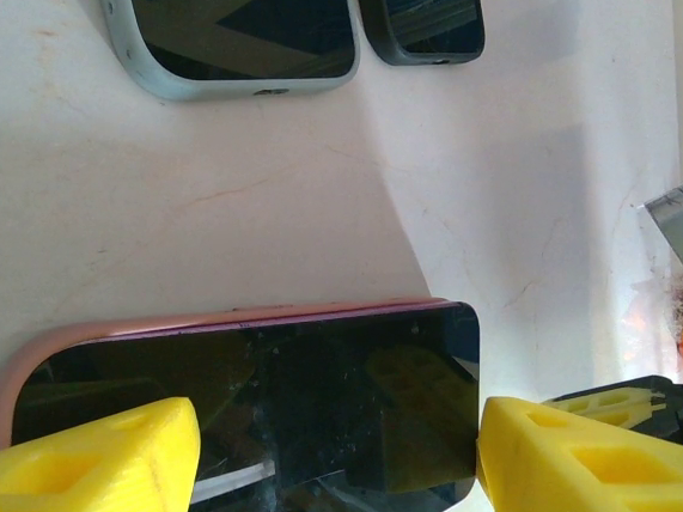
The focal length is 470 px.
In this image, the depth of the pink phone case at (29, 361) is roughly 8.5 cm.
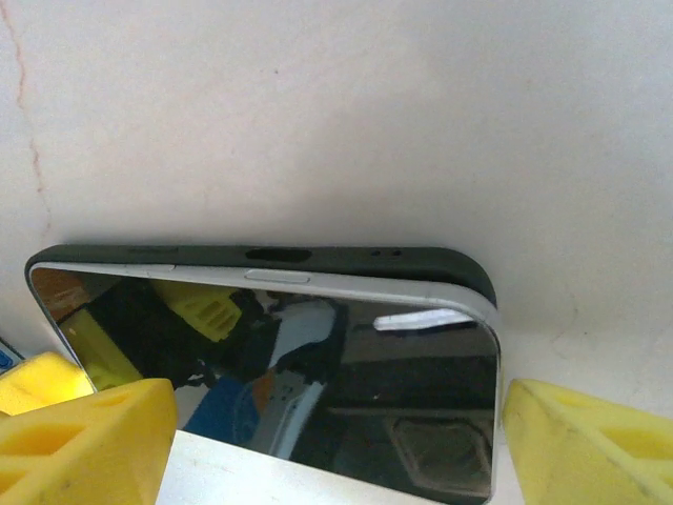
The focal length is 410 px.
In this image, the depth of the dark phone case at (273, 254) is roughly 10.9 cm.
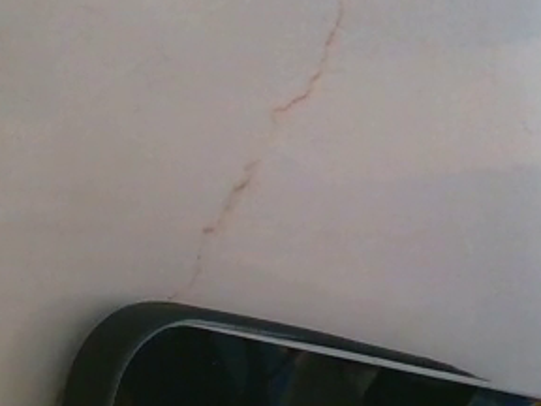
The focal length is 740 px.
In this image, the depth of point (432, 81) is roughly 18.5 cm.
